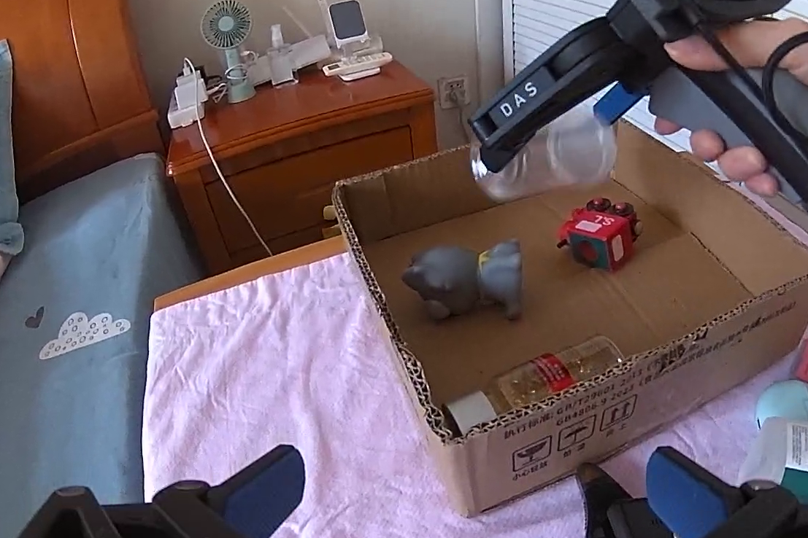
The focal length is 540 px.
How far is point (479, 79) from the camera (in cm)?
132.4
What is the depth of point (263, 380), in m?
0.340
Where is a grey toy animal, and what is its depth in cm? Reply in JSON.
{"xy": [463, 278], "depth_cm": 32.5}
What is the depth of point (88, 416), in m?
0.425
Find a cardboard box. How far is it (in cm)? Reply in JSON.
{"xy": [628, 417], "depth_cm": 26.4}
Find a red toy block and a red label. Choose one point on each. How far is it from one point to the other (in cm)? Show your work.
Red toy block: at (598, 238), depth: about 35.6 cm
Red label: at (540, 377), depth: about 26.1 cm
Gap in the image plane: about 9.8 cm
Depth gap = 35.6 - 26.1 = 9.5 cm
Straight-line distance = sqrt(gap in the image plane^2 + depth gap^2) = sqrt(9.8^2 + 9.5^2) = 13.6 cm
